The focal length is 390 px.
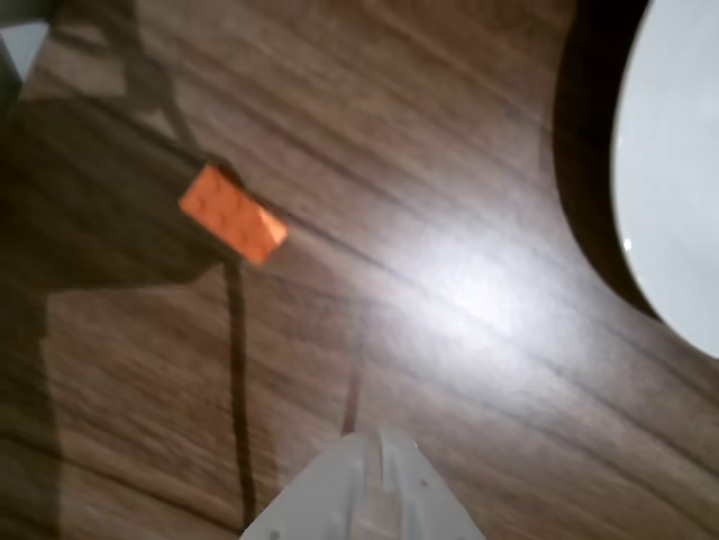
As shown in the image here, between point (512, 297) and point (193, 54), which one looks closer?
point (193, 54)

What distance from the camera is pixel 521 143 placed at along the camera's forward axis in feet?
0.458

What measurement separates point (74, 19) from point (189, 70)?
0.037 meters

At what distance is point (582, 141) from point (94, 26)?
167mm

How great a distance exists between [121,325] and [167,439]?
52mm

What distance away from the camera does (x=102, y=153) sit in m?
0.129

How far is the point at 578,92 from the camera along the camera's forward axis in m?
0.136

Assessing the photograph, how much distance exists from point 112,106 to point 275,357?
0.336 ft

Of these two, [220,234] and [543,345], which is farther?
[543,345]

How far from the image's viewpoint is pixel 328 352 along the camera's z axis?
15.7 cm

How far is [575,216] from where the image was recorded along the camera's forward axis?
149mm

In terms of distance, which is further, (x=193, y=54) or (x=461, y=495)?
(x=461, y=495)

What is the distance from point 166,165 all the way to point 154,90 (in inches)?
0.90

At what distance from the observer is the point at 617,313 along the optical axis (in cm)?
16.0

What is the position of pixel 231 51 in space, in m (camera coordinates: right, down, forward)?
(-0.030, -0.077, 0.124)

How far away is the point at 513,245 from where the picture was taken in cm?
15.0

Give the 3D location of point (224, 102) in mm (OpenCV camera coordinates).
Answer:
(-34, -63, 128)

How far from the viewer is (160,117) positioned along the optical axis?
12.8 cm

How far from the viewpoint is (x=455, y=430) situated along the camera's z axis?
0.171 m

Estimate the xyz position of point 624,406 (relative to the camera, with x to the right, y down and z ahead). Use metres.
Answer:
(0.130, 0.049, 0.172)

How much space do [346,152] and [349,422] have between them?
0.109 meters
